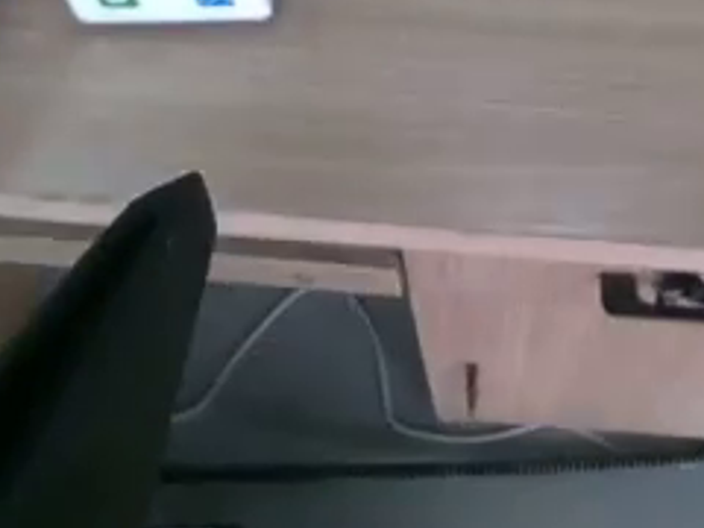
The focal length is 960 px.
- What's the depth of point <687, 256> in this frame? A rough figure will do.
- 423 mm
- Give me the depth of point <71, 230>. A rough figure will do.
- 546 mm
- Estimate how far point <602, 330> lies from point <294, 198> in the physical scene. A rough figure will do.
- 263 mm
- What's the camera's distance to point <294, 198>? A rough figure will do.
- 444 mm
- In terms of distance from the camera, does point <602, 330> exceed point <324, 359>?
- no
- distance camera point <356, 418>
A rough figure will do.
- 1106 mm
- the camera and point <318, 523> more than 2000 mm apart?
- no
